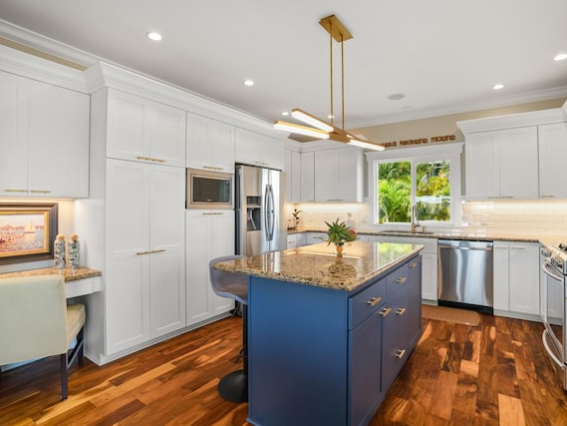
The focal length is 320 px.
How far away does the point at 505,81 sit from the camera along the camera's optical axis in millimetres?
3711

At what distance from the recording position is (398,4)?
2.38 metres

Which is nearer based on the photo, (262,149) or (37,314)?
(37,314)

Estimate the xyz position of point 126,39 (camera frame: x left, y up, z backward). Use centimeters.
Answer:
(140, 155, -292)

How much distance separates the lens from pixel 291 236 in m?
5.28

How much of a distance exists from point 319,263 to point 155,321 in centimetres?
195

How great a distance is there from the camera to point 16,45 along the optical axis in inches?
112

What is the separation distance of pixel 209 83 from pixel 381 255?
2.91 m

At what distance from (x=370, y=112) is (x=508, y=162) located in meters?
2.02

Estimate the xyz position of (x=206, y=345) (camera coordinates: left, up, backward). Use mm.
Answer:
(745, -1295, -3170)

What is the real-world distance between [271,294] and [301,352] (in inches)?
14.0

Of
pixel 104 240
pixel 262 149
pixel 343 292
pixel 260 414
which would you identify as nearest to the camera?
pixel 343 292

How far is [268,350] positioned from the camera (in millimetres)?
1899

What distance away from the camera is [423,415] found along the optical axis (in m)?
2.05

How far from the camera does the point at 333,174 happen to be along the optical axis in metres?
5.55

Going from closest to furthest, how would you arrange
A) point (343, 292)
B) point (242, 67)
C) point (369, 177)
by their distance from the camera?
point (343, 292), point (242, 67), point (369, 177)

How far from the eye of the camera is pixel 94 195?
2896mm

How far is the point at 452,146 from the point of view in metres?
4.64

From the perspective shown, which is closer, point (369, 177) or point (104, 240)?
point (104, 240)

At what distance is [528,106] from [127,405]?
5483 millimetres

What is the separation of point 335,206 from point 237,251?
98.4 inches

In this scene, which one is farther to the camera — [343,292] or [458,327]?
[458,327]

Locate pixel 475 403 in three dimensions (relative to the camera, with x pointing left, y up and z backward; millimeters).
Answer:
(-1324, -1307, -2165)
